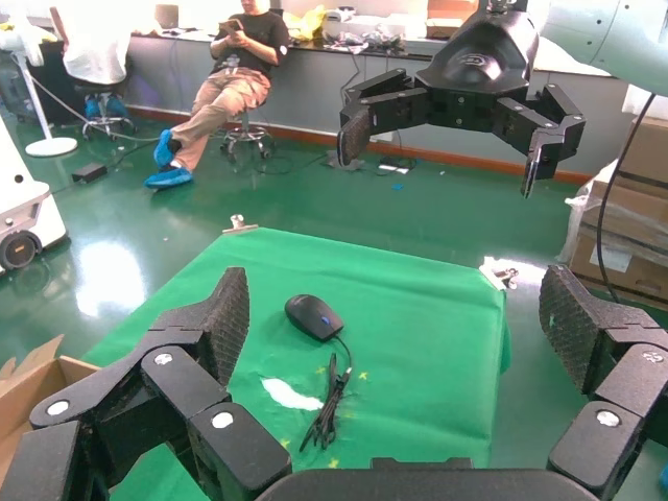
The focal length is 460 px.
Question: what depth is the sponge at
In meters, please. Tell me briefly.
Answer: The camera can't see the sponge from here.

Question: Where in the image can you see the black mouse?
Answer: (313, 315)

